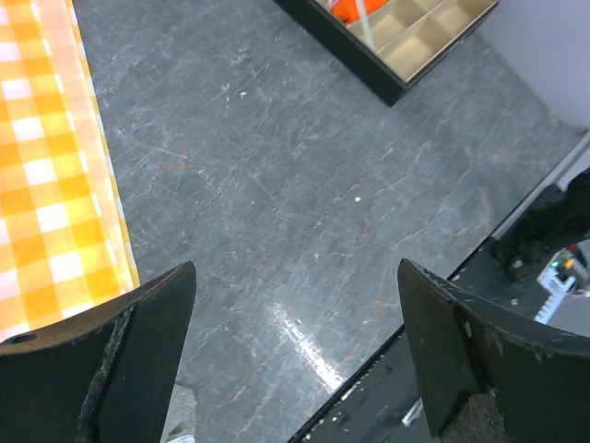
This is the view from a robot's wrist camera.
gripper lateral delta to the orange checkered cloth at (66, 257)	221 mm left
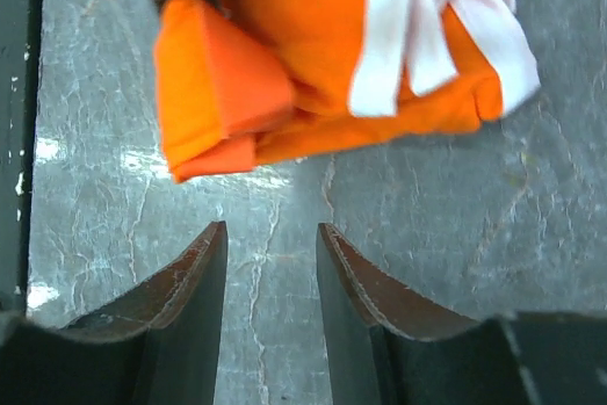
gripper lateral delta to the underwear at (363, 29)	36 mm right
